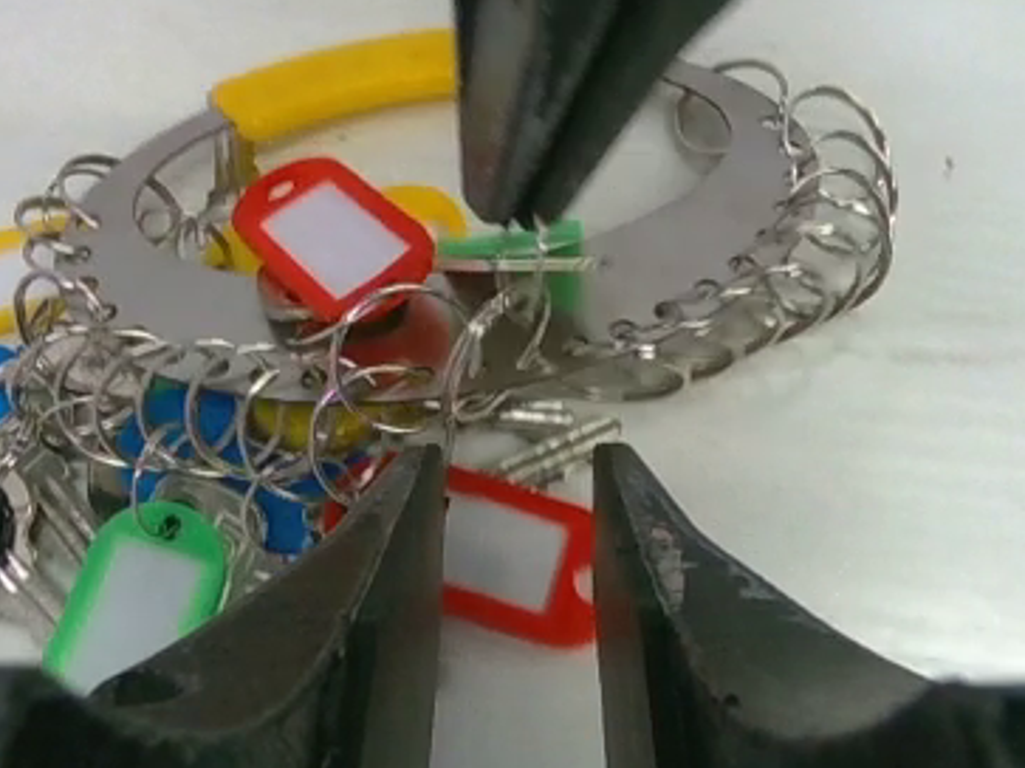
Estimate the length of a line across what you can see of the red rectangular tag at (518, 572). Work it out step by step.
Actual span ≈ 2.3 cm
Edge pixels: (517, 640), (521, 488)
Apparent span = √((521 − 517)² + (640 − 488)²) = 152 px
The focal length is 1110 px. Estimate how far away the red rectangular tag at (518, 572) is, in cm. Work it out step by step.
Distance = focal length × actual span ÷ apparent span = 1110 × 2.3 ÷ 152 = 16.8 cm
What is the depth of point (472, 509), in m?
0.174
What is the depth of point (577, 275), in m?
0.172
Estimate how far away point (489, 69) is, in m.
0.135
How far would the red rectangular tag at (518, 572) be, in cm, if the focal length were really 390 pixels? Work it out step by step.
Distance = focal length × actual span ÷ apparent span = 390 × 2.3 ÷ 152 = 5.9 cm
